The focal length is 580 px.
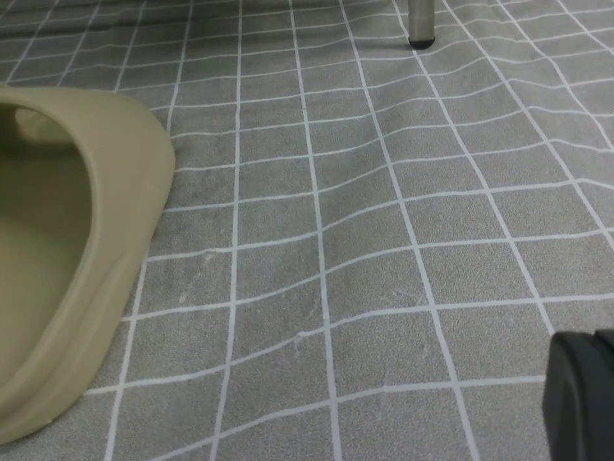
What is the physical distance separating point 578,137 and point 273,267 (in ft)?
0.721

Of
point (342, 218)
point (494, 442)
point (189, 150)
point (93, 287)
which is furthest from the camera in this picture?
point (189, 150)

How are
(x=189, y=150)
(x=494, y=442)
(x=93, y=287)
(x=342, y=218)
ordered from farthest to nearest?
(x=189, y=150)
(x=342, y=218)
(x=93, y=287)
(x=494, y=442)

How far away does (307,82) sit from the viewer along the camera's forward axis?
0.468 m

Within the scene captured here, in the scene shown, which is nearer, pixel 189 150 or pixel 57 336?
pixel 57 336

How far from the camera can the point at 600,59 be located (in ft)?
1.454

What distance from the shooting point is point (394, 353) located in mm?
268

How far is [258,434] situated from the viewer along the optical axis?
247 millimetres

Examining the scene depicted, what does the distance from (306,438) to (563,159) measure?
23.8cm

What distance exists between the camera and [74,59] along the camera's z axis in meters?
0.551

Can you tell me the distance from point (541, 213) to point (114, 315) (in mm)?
237

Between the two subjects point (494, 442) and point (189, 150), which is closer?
point (494, 442)

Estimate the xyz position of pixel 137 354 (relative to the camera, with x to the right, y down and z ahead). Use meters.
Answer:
(-0.082, 0.060, 0.288)

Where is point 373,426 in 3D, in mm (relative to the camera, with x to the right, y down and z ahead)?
(28, 83, 243)

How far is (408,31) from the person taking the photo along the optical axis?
1.686 ft

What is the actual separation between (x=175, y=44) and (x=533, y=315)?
418mm

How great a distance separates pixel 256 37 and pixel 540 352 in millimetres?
397

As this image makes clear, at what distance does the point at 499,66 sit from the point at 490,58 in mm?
14

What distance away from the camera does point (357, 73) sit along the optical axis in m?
0.469

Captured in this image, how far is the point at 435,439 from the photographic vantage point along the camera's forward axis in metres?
0.235

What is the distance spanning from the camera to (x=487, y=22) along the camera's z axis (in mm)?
509

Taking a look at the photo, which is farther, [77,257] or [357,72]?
[357,72]

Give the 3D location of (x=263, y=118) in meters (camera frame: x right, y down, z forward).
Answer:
(-0.032, -0.083, 0.434)
